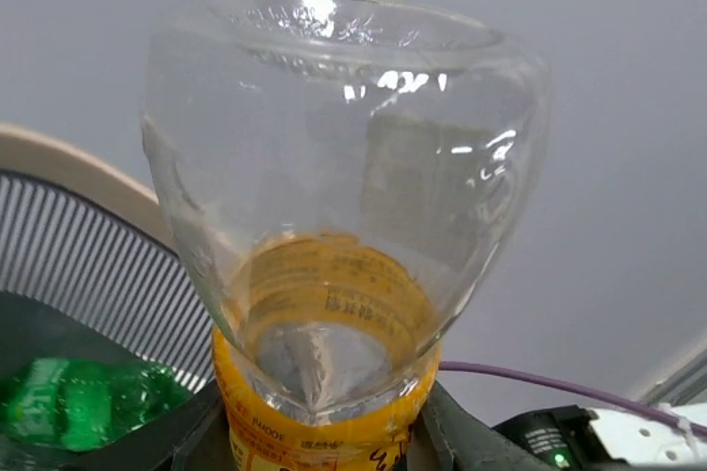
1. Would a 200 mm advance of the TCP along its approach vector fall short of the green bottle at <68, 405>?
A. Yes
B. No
B.
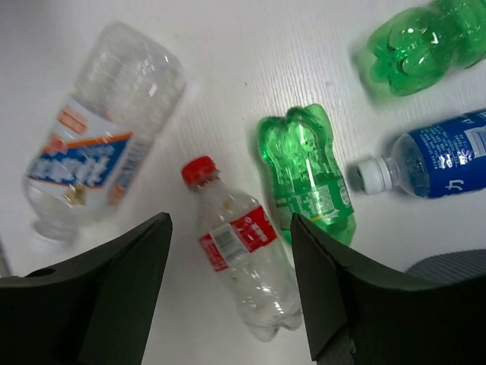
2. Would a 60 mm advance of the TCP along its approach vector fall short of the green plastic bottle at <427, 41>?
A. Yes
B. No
A.
